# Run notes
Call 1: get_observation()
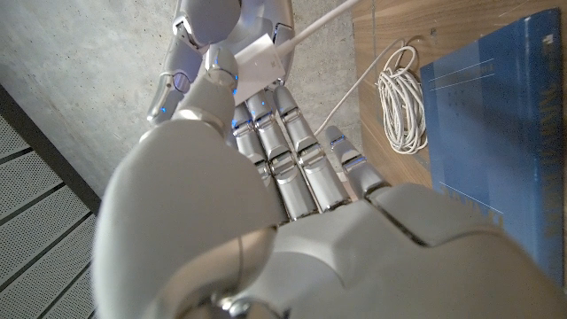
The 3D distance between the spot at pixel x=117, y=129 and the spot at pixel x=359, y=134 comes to 113.8 centimeters.
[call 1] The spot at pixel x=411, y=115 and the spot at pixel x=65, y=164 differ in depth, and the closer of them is the spot at pixel x=411, y=115.
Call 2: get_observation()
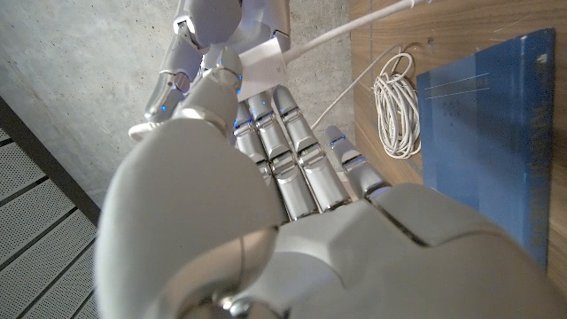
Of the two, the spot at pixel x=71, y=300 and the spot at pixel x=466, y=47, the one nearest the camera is the spot at pixel x=466, y=47.
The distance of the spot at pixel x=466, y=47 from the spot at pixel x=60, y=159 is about 159.1 centimeters.
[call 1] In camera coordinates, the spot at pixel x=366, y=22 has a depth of 57.3 centimeters.
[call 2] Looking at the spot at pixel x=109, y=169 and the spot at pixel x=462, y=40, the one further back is the spot at pixel x=109, y=169.
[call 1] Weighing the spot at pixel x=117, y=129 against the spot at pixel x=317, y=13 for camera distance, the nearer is the spot at pixel x=317, y=13.
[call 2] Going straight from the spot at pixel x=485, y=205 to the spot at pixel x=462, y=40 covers 18.7 centimeters.
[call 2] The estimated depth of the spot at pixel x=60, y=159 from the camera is 103.5 centimeters.
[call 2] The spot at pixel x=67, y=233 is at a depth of 102.9 centimeters.
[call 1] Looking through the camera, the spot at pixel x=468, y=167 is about 25.0 centimeters away.
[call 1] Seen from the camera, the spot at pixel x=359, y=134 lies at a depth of 88.8 centimeters.
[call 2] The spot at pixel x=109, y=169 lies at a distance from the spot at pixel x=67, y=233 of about 37.3 centimeters.
